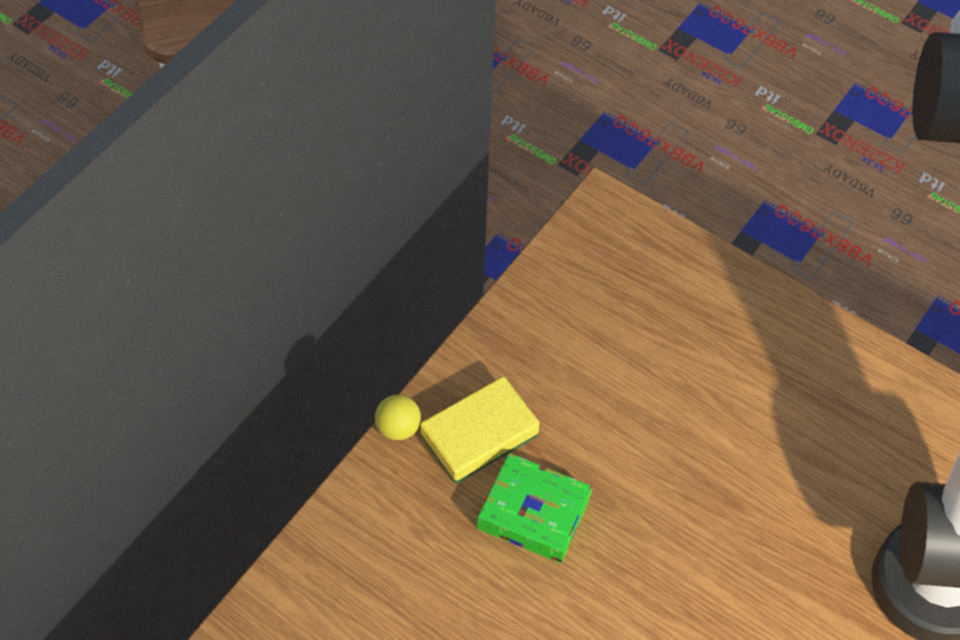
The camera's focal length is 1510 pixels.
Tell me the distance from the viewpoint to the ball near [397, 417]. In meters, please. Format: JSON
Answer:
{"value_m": 1.40}
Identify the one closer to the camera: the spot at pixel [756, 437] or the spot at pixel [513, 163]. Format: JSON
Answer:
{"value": "spot at pixel [756, 437]"}
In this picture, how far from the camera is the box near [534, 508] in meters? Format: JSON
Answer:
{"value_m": 1.37}
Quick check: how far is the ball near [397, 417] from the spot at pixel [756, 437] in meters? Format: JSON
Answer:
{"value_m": 0.34}
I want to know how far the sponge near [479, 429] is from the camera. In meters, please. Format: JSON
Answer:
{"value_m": 1.41}
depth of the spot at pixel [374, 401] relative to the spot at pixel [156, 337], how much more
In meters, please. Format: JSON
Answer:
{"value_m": 0.56}
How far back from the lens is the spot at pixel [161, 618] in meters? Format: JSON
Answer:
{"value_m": 1.64}
